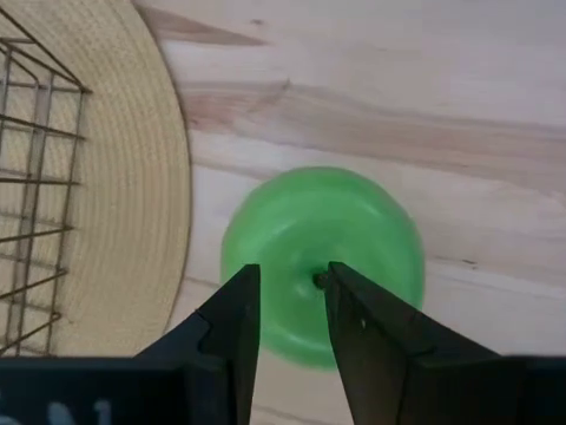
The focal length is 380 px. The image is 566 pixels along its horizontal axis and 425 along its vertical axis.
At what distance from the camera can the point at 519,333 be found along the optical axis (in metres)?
0.194

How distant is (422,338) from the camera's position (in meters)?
0.066

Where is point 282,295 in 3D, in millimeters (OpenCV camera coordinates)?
(0, 30, 137)

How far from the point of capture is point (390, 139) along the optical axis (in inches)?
7.93

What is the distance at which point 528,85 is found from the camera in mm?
193

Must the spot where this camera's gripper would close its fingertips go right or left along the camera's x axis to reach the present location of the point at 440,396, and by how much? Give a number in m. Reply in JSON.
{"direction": "right", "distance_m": 0.018}

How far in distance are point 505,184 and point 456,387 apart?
0.174 metres

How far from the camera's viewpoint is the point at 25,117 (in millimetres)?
226

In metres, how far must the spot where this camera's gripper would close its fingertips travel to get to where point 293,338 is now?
0.038

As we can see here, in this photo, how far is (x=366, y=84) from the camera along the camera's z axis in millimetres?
203

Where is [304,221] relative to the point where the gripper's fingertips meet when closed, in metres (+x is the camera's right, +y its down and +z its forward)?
(0.004, -0.016, 0.030)

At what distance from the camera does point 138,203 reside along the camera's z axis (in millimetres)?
217

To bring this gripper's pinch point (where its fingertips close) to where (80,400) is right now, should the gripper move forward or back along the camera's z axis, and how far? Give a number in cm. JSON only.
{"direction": "back", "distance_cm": 7.5}

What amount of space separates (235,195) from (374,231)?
0.307 ft

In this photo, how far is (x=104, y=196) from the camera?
0.220 meters

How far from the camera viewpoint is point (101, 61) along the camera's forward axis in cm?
21.8

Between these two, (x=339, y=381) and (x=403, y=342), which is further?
(x=339, y=381)

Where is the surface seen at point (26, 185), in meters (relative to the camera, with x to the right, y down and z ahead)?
(-0.160, -0.017, 0.227)

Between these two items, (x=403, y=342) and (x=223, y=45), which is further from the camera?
(x=223, y=45)

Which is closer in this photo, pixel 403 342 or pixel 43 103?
pixel 403 342

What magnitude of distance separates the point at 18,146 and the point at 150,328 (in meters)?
0.140

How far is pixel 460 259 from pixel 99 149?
0.208 m

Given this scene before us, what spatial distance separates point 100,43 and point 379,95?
16.3 cm

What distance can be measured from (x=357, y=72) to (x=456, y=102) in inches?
2.03

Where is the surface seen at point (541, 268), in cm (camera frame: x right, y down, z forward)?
(12.6, 2.7, 19.3)
